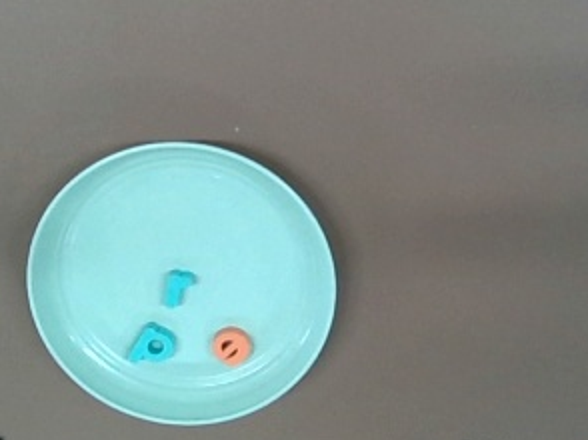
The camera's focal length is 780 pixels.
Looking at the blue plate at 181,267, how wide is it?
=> roughly 196 mm
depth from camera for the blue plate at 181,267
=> roughly 508 mm
